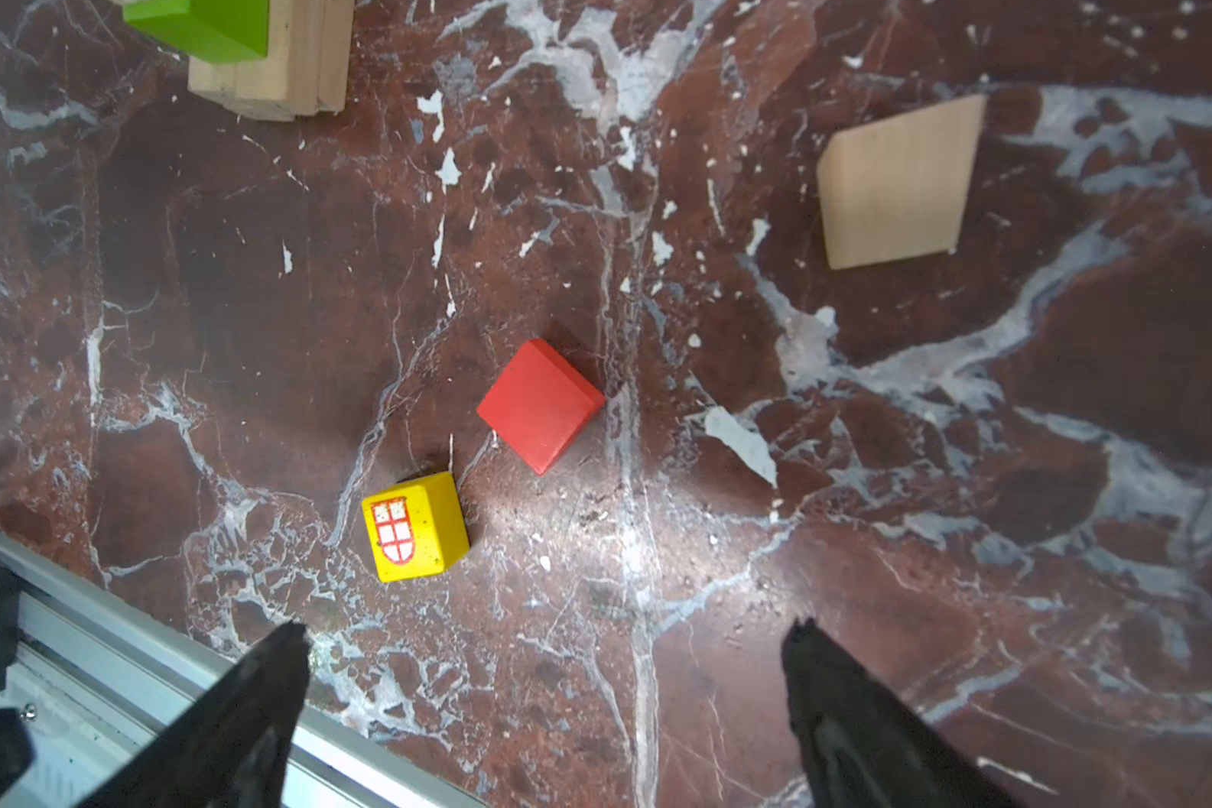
Taking error as where the robot ended minus where it should be, in image x increasing rightward: if it should be at the red cube at (541,404) but ended at the tan wedge-like block at (898,180), is the error negative or positive?
[a] positive
[b] negative
a
If tape were laid horizontally from the left edge of the picture, which would it reach using less tape, the yellow patterned cube at (414,526) or the tan wedge-like block at (898,180)?
[a] the yellow patterned cube
[b] the tan wedge-like block
a
Printing this photo line by line beginning at the top, would the red cube at (541,404) start printing earlier than the tan wedge-like block at (898,180)?
[a] yes
[b] no
b
If you index the photo as a matrix with rows counted from the top, does the red cube at (541,404) sit in a later row than the yellow patterned cube at (414,526)?
[a] yes
[b] no
b
